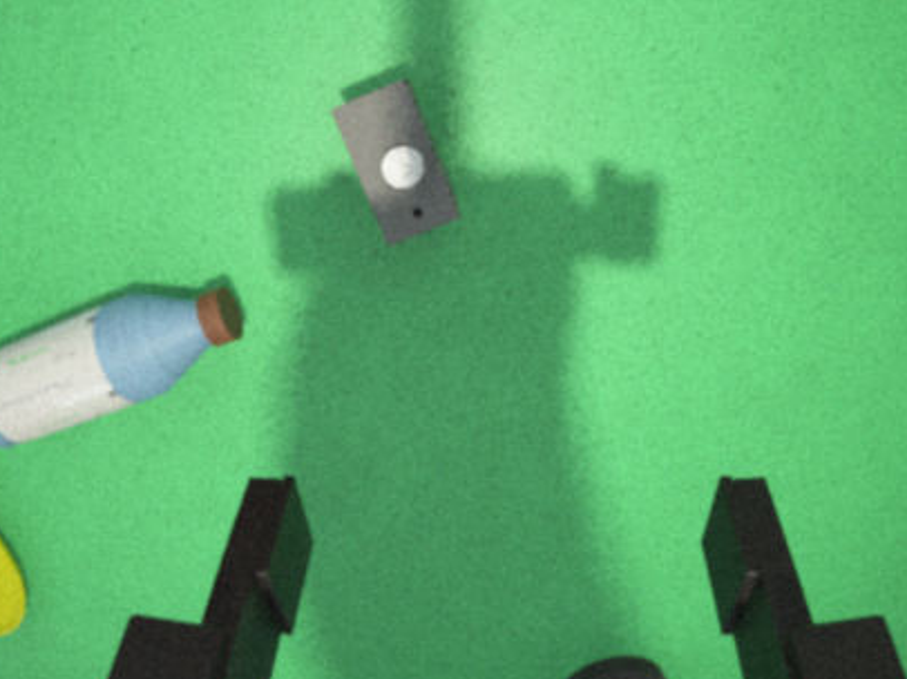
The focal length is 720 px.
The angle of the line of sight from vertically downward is 21 deg.
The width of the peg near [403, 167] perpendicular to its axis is 0.018 metres.
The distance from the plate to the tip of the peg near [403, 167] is 0.008 metres.
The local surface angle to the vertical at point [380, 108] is 90 deg.
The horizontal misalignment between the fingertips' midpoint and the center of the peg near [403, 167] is 0.046 metres.
